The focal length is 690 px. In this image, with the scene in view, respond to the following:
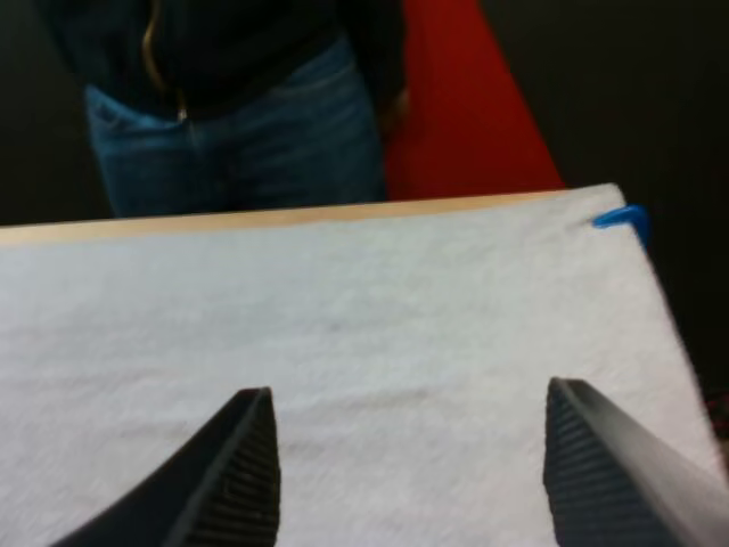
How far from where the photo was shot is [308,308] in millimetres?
681

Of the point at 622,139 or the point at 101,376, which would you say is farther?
the point at 622,139

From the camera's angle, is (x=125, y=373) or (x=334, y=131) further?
(x=334, y=131)

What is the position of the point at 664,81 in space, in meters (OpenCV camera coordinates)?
(0.458, -0.318, 1.098)

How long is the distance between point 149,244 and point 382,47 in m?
0.383

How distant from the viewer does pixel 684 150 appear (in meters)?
1.152

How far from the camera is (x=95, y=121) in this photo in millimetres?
900

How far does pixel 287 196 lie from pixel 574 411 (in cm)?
82.3

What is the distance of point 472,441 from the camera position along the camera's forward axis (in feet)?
1.712

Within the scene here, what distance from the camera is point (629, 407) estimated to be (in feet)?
1.743

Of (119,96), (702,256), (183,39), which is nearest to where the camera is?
(183,39)

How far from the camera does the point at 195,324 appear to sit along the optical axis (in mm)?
683

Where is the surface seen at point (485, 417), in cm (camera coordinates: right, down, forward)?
(8.8, 10.4, 53.9)

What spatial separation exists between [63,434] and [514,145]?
721mm

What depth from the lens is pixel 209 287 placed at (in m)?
0.733

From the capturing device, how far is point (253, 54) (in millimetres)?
800

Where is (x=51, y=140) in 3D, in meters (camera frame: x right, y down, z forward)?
(-0.545, -0.244, 1.189)

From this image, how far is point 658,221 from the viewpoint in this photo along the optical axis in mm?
1213

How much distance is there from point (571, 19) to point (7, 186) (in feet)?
3.241

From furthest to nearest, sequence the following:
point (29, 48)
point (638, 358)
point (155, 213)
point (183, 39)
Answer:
point (29, 48) → point (155, 213) → point (183, 39) → point (638, 358)

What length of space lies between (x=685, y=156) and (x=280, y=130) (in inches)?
27.41

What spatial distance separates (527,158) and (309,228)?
0.396 meters

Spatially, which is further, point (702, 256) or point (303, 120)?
point (702, 256)
